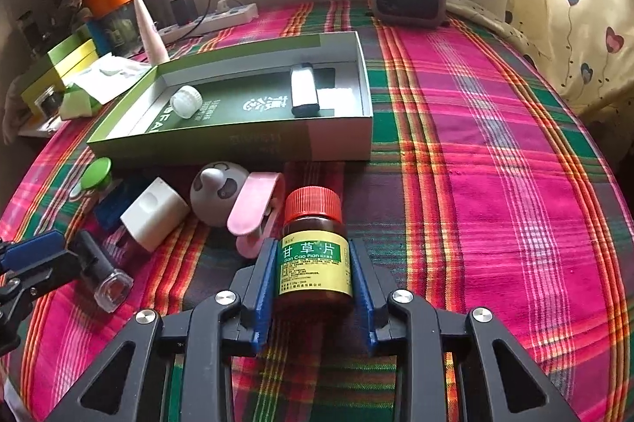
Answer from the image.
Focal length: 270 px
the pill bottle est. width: 2.9 cm
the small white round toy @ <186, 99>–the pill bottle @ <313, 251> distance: 19.2 cm
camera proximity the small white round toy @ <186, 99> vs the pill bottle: the pill bottle
